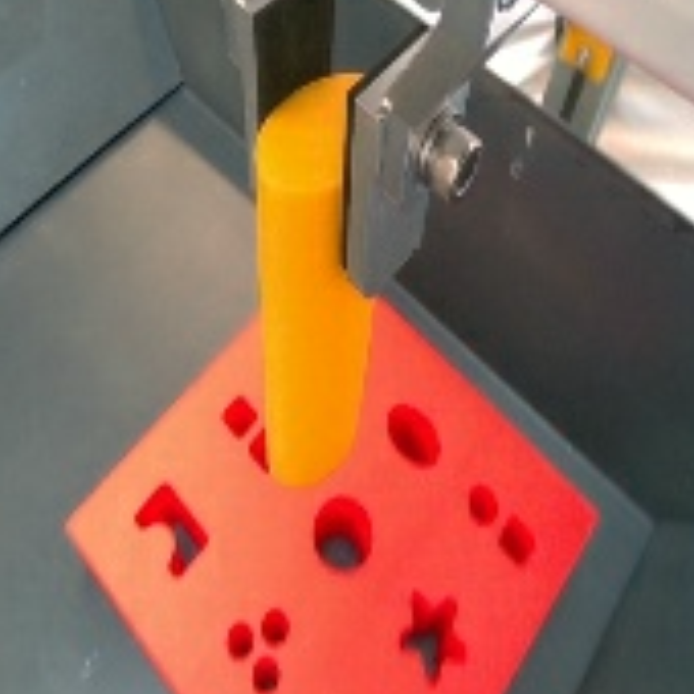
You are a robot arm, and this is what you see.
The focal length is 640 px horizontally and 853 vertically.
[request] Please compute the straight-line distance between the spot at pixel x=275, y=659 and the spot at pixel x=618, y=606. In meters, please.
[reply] 0.232
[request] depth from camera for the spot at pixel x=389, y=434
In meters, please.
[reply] 0.435
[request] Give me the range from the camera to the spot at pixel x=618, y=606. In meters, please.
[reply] 0.432
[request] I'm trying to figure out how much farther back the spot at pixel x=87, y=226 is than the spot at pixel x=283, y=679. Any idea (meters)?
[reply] 0.172
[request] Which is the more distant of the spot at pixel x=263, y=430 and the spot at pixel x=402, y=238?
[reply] spot at pixel x=263, y=430
